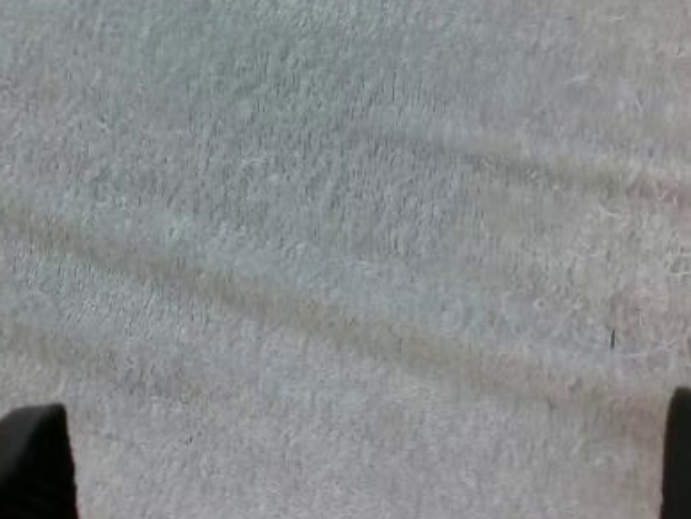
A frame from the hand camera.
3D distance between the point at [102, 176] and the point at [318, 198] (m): 0.106
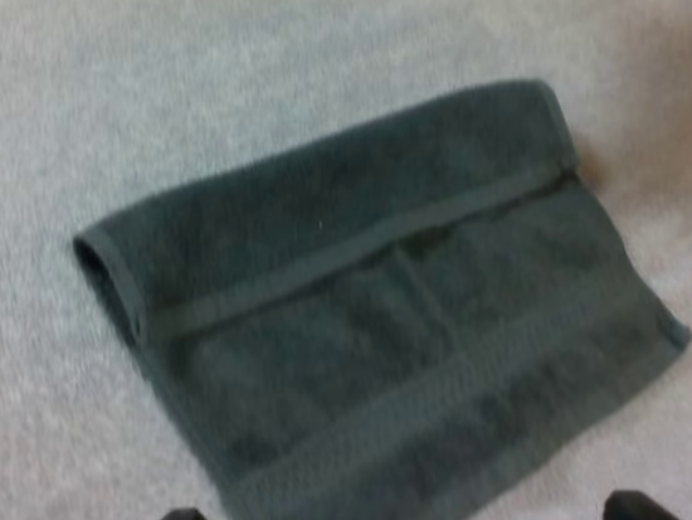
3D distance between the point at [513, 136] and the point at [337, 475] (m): 0.211
